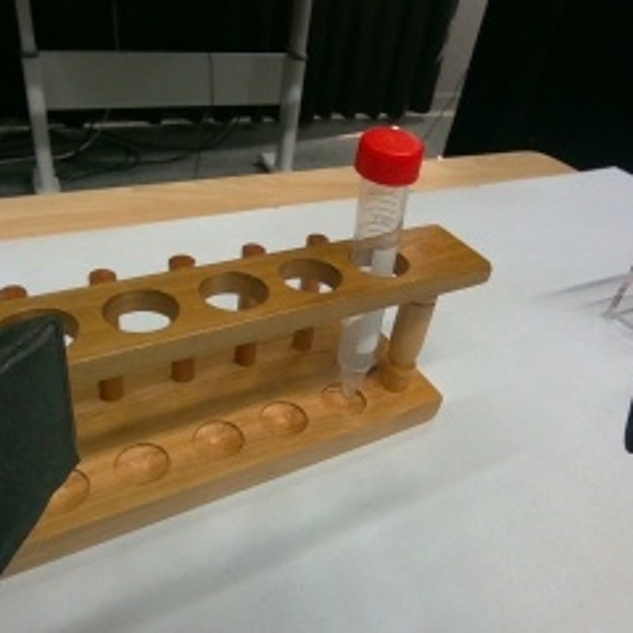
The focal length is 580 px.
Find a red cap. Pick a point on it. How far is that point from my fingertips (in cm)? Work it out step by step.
Where the fingertips would meet: at (344, 355), depth ≈ 11.4 cm
Red cap: at (391, 149), depth ≈ 17.9 cm
Forward = object depth - fingertip depth = 17.9 - 11.4 = 6.5 cm
Right of the fingertips ≈ 2.0 cm
Down from the fingertips ≈ -6.0 cm
Straight-line distance = sqrt(forward^2 + right^2 + down^2) = sqrt(6.5^2 + 2.0^2 + (-6.0)^2) = 9.1 cm
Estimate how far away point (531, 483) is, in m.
0.25
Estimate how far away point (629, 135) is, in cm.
114.7
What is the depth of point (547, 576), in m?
0.21
